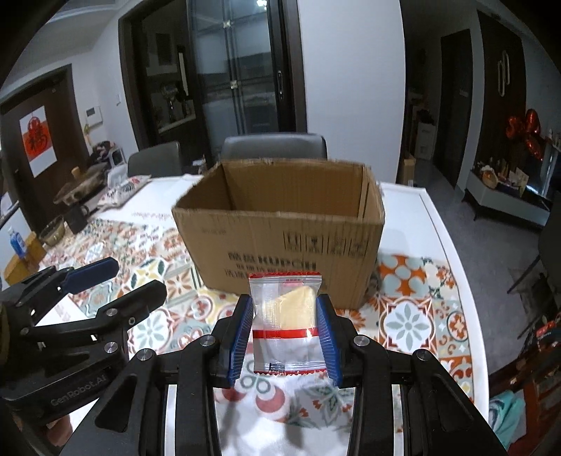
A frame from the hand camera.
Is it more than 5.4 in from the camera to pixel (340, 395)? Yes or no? Yes
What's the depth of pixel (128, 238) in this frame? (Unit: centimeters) The depth is 46.1 cm.
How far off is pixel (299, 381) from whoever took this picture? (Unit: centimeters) 21.3 cm, roughly.
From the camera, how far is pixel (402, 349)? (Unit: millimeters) Maybe 223 mm.
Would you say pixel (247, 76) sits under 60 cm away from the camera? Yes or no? No
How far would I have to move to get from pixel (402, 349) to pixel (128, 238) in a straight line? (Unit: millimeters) I'd say 625 mm.
